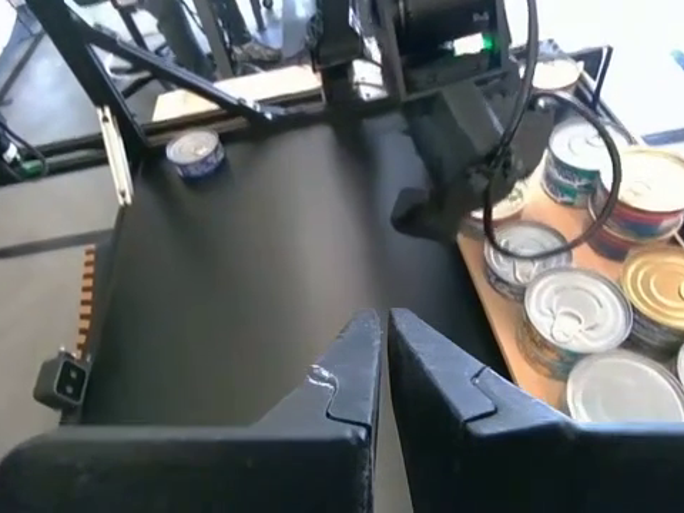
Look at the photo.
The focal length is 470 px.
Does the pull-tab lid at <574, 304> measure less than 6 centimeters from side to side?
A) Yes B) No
B
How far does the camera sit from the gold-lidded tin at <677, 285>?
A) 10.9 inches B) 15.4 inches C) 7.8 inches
B
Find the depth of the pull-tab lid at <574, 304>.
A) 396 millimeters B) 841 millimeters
A
